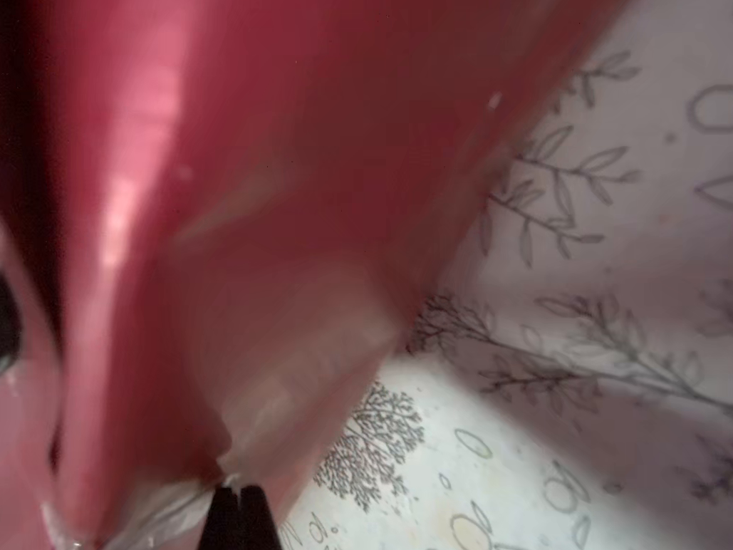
please estimate depth for the spot at (699,479)
Answer in a sentence.
Looking through the camera, the spot at (699,479) is about 0.092 m away.
How far away from the viewer does the spot at (706,203) sit? Answer in a sentence.
The camera's distance to the spot at (706,203) comes out to 0.081 m.
How far would I have to move to get from the spot at (461,484) to the spot at (425,489) in a straight line? Answer in a sentence.
The actual distance between the spot at (461,484) and the spot at (425,489) is close to 0.010 m.
Is the spot at (654,216) nearer the camera than the spot at (461,484), or is it the reverse? Answer in a sentence.
Measured from the camera, the closer of the spot at (654,216) and the spot at (461,484) is the spot at (654,216).
Give me the depth of the spot at (691,136). Answer in a sentence.
The spot at (691,136) has a depth from the camera of 0.079 m.
Seen from the camera, which is farther off, the spot at (425,489) or the spot at (671,389)? Answer in a sentence.
Comparing how far the spot at (425,489) and the spot at (671,389) are from the camera, the farther is the spot at (425,489).
How far is the spot at (671,389) located from the spot at (706,203)? Answer in a sentence.
A straight line from the spot at (671,389) to the spot at (706,203) would be 0.027 m long.
What distance is there between the spot at (699,479) and the spot at (691,136)? Answer in a sentence.
The Euclidean distance from the spot at (699,479) to the spot at (691,136) measures 0.049 m.
